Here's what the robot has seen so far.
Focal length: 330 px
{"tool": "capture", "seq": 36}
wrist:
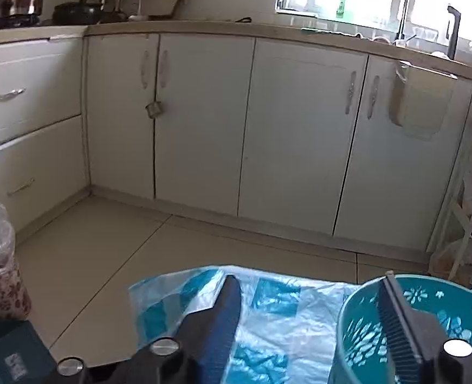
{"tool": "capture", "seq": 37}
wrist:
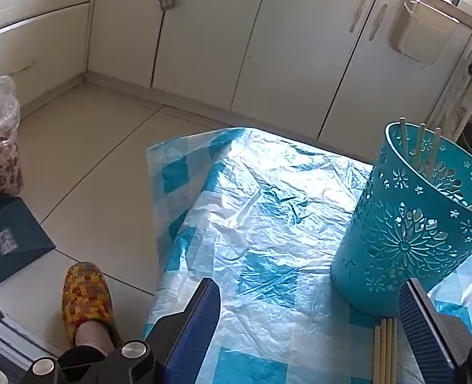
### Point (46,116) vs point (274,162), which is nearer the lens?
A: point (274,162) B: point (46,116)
A

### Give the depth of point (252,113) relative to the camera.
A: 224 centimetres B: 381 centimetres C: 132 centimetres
C

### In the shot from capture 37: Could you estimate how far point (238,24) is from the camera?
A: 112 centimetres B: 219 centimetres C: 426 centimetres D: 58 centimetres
A

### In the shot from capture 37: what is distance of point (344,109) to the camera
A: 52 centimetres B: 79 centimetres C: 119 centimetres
C

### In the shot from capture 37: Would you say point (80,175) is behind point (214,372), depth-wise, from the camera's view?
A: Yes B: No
A

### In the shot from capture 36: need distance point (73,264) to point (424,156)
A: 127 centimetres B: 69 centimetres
A

